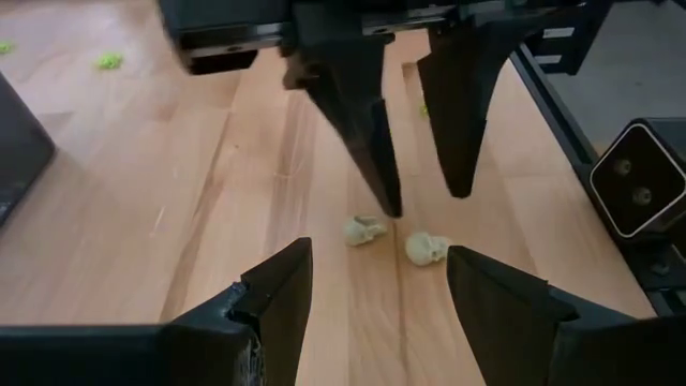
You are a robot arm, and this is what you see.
> Hey, how wide's the pale tan skull-shaped trinkets seen at [364, 229]? Use centimeters. Digits only.
2.1
> Tell me the distance from the viewpoint to the pale tan skull-shaped trinkets seen at [364, 229]. Use centimeters. Digits only.
19.3
